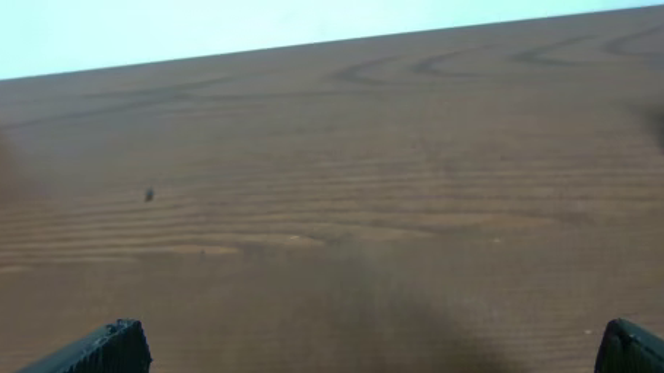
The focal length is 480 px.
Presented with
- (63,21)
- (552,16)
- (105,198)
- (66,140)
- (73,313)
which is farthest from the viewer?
(63,21)

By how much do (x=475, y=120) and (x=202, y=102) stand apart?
11.30 inches

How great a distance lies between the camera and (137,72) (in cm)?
61.0

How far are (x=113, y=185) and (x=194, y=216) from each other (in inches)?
3.95

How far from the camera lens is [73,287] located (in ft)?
1.104

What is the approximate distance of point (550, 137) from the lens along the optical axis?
37.9cm

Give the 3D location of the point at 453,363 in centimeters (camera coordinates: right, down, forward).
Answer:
(6.4, 9.4, 24.8)

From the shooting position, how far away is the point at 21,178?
17.96 inches

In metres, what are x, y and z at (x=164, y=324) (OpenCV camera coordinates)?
(-0.103, 0.085, 0.300)

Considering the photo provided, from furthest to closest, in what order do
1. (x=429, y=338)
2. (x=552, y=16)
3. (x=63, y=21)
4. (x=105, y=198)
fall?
(x=63, y=21)
(x=552, y=16)
(x=105, y=198)
(x=429, y=338)

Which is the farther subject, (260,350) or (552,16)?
(552,16)

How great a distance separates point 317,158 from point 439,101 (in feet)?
0.441

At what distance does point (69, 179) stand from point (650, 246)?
466mm

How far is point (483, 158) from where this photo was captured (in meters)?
0.373

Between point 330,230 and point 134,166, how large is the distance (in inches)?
8.29

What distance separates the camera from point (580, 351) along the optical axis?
0.785 feet

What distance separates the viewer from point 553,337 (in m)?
0.248

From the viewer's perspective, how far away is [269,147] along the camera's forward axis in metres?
0.432

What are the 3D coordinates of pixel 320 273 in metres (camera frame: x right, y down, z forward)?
(-0.007, 0.056, 0.311)

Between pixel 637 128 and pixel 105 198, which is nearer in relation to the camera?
pixel 637 128

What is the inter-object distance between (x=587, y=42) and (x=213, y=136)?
0.406 metres

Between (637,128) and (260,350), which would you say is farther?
(637,128)

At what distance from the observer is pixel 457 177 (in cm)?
36.0
